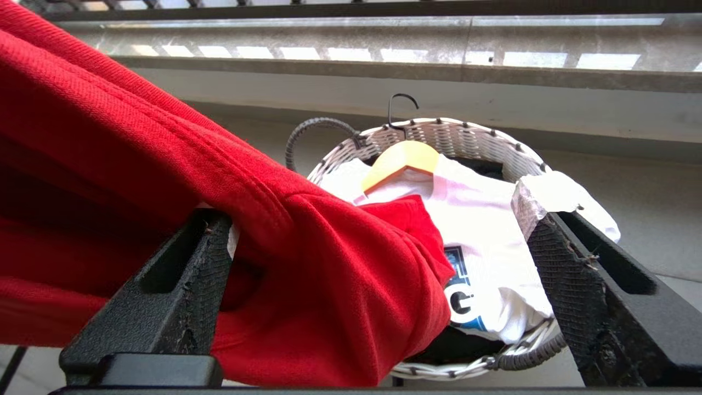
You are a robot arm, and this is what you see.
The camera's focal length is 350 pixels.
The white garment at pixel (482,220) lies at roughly 0.448 m from the camera.
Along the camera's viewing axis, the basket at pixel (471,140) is 0.524 m out.
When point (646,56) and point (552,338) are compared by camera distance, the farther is point (646,56).
